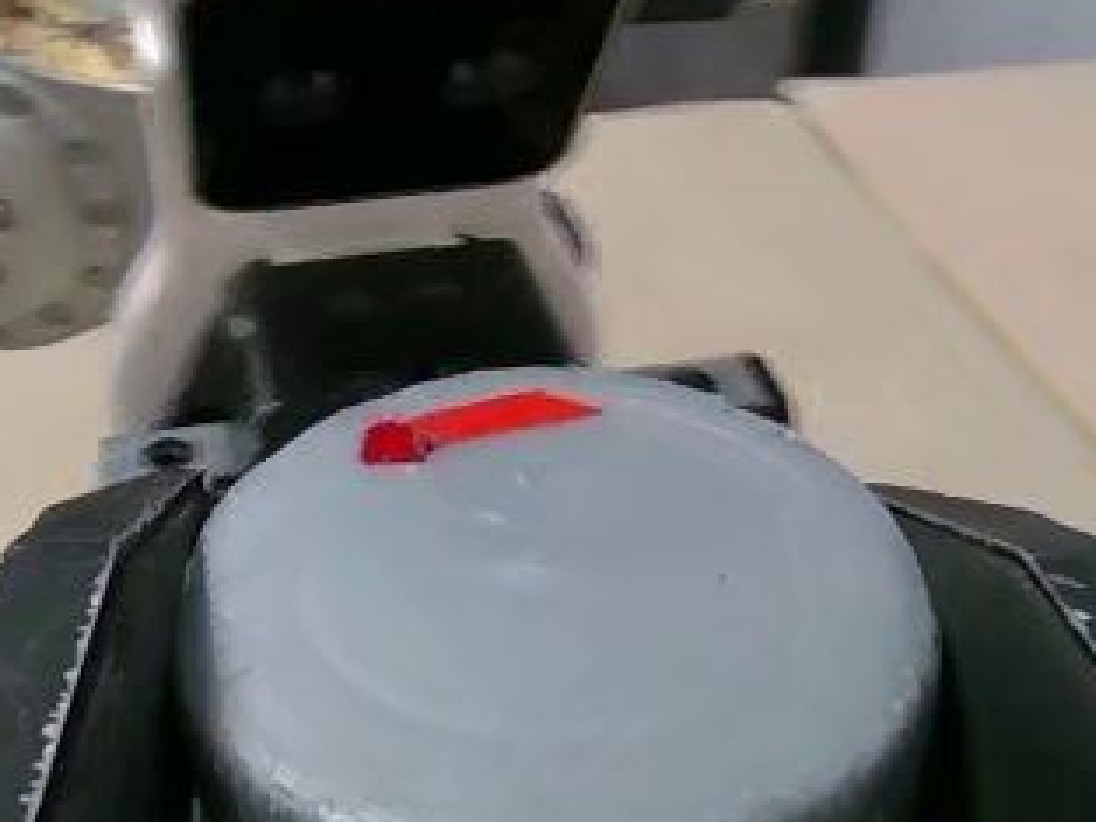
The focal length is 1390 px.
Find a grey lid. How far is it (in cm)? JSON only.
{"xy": [555, 704], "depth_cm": 7.7}
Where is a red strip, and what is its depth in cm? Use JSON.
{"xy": [390, 438], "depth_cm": 9.8}
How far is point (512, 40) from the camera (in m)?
0.131
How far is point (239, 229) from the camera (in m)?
0.155
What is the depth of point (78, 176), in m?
0.231
